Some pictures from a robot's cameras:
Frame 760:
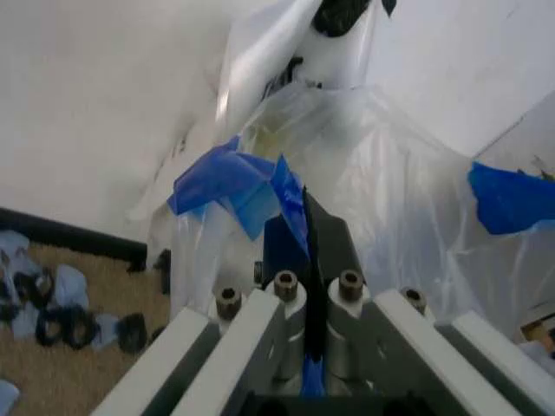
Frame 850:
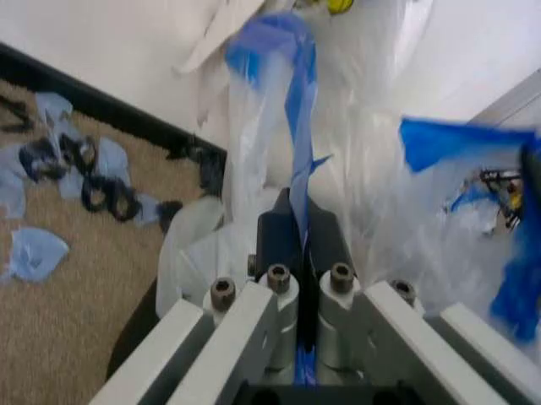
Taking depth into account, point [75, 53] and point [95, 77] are 4 cm apart.
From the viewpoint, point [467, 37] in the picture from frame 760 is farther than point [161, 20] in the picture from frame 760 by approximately 11 cm.
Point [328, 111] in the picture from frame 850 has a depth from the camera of 43 cm.
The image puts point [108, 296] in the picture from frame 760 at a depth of 54 cm.
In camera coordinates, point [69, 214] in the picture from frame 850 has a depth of 40 cm.
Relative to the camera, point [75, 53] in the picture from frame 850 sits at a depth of 41 cm.
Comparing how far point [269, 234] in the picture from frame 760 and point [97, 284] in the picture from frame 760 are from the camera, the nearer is point [269, 234] in the picture from frame 760.
